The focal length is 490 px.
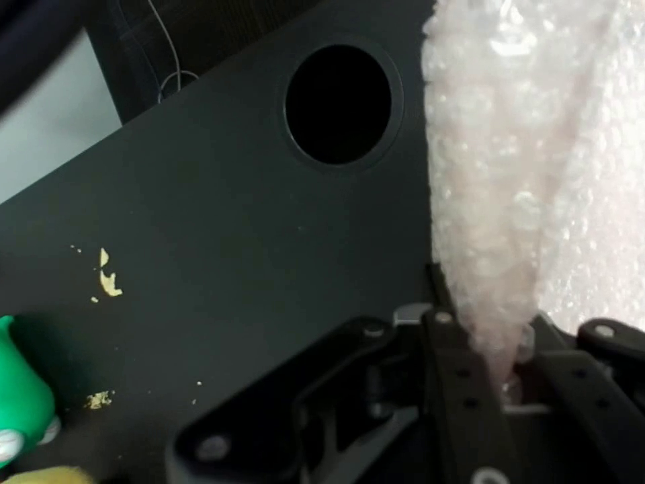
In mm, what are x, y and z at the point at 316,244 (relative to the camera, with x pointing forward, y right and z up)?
(335, -4, -2)

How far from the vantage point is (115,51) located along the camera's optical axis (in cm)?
134.2

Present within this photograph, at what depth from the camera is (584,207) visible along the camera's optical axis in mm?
256

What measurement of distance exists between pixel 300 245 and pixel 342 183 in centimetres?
5.3

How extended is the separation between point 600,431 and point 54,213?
0.46m

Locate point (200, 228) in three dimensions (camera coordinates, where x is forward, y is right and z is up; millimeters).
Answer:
(376, -90, 10)

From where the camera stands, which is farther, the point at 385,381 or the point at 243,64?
the point at 243,64

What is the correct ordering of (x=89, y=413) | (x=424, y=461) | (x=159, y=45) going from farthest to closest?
(x=159, y=45) → (x=89, y=413) → (x=424, y=461)

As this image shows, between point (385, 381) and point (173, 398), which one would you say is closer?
point (385, 381)

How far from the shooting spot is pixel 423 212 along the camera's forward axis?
0.30 metres

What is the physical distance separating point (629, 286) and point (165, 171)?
0.32m

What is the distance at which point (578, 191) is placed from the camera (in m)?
0.26

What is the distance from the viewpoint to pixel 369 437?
0.385 ft

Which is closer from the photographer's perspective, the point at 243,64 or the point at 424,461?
the point at 424,461

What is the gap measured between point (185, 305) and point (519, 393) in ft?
1.05

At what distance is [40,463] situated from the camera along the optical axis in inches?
19.36

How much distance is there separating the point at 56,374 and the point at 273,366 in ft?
0.76

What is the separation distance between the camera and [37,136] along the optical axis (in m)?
1.15

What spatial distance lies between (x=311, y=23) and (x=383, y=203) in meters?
0.12

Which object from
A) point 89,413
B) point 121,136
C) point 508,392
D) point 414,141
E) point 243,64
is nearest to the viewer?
point 508,392

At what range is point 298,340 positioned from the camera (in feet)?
1.15

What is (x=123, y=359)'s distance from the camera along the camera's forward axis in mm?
428

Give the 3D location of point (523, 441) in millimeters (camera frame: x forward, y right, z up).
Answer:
(85, 36, -36)
